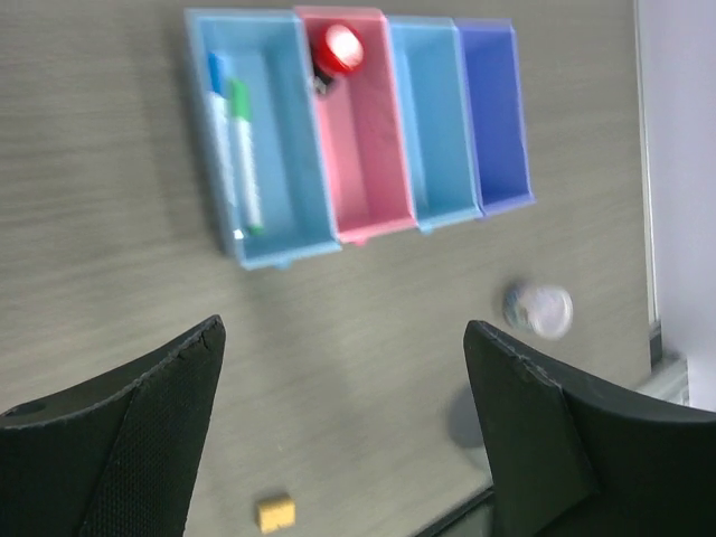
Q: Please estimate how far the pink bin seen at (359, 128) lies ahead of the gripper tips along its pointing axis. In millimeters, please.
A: Approximately 280 mm.
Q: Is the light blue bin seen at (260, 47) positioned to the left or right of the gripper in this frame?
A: Left.
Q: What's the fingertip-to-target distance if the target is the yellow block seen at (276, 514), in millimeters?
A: Approximately 331 mm.
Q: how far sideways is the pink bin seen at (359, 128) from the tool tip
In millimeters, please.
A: Right by 6 mm.
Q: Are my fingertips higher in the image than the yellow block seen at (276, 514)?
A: Yes.
